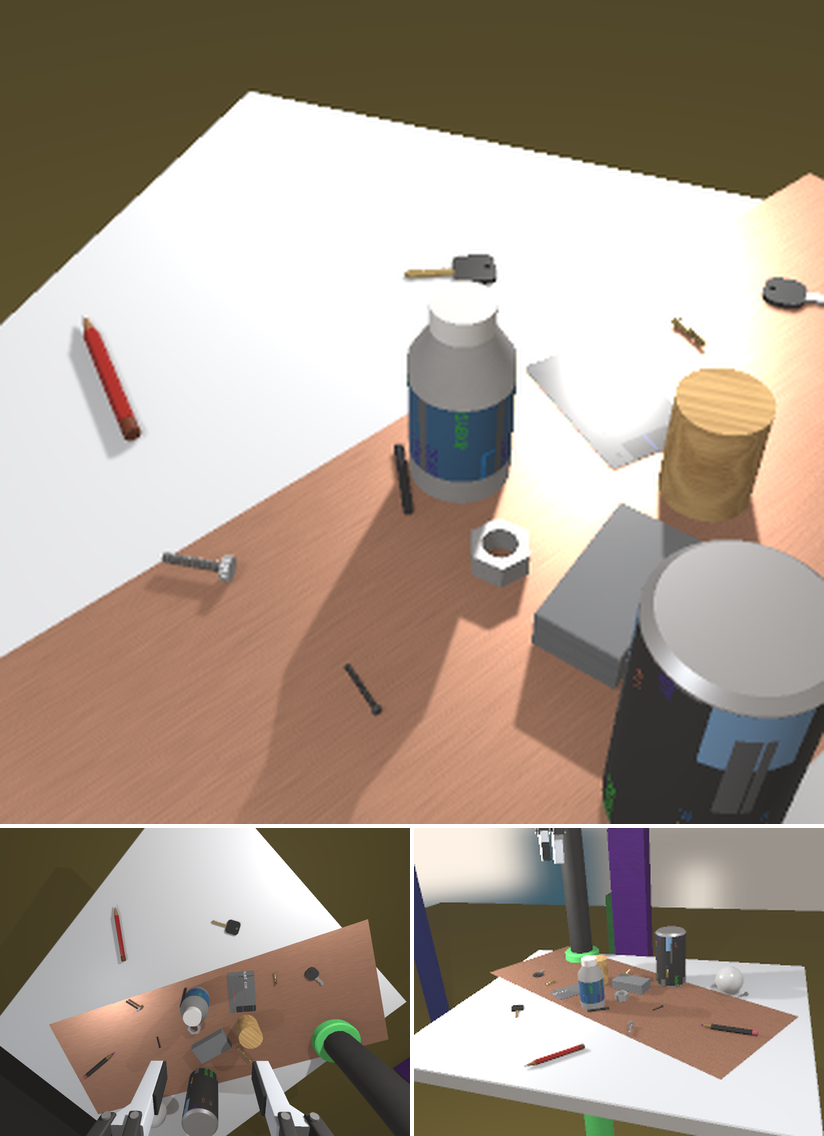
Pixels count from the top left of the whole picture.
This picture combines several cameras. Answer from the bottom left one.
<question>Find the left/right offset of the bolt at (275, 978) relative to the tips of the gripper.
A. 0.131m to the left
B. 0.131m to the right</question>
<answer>B</answer>
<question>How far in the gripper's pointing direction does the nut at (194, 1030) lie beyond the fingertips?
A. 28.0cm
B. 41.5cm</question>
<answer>A</answer>
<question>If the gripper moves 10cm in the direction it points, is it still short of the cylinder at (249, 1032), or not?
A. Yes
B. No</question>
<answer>A</answer>
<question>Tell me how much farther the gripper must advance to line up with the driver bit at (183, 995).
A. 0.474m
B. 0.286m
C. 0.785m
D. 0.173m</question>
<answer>B</answer>
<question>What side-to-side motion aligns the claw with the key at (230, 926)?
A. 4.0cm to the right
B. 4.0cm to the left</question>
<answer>A</answer>
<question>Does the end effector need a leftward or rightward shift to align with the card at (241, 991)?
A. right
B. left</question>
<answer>A</answer>
